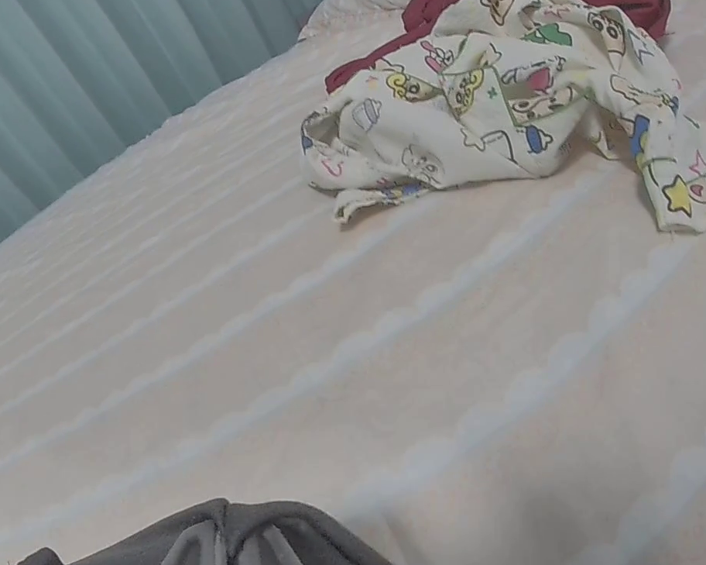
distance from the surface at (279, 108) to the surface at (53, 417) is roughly 59.0 cm
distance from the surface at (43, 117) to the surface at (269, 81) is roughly 84.9 cm
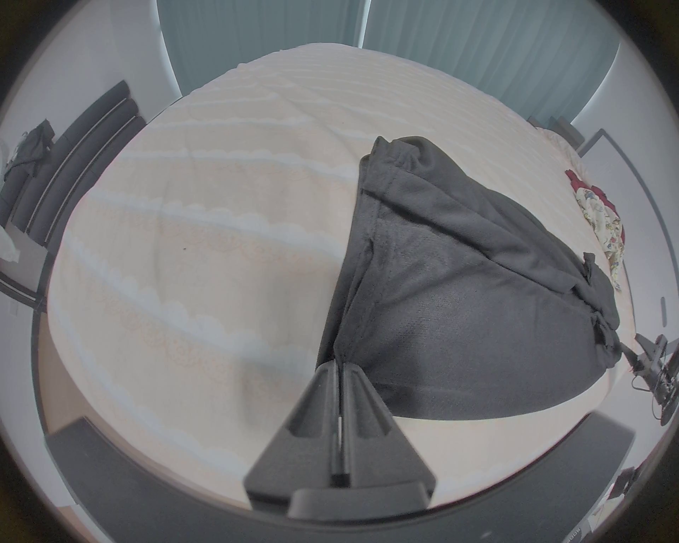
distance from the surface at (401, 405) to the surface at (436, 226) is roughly 12.4 cm
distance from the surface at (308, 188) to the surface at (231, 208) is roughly 6.3 cm
